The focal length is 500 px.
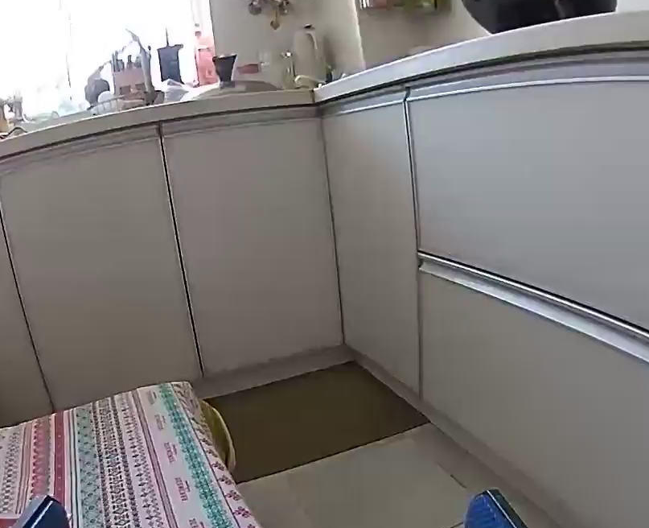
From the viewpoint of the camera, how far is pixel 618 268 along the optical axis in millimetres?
550

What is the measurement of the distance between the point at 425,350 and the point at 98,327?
0.767 metres

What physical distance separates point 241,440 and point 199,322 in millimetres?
319

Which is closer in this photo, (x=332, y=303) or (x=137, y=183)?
(x=137, y=183)

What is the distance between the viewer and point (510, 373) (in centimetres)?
77.6

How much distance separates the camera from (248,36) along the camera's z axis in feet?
5.519

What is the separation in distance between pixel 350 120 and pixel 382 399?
0.692m

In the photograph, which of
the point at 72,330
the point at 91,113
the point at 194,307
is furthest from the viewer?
the point at 91,113

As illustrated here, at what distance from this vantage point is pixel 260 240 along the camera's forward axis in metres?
1.250

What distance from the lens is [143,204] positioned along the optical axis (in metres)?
1.114

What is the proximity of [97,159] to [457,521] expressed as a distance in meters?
1.075

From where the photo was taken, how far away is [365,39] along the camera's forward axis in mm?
1520

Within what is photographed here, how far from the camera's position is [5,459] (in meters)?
0.506

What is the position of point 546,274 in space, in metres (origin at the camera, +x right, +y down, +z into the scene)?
(0.324, 0.003, 0.674)

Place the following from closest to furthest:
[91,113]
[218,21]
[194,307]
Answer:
[194,307], [91,113], [218,21]

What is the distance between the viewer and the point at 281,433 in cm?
111.7

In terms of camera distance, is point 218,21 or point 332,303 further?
point 218,21

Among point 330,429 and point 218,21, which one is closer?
point 330,429

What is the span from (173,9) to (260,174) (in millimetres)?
971

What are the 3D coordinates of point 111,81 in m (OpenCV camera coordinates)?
(-0.707, -0.665, 1.533)

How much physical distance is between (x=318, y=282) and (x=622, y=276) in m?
0.888

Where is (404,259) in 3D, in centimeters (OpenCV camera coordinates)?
(16.7, -1.2, 103.5)

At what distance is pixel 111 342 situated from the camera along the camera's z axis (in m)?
1.130
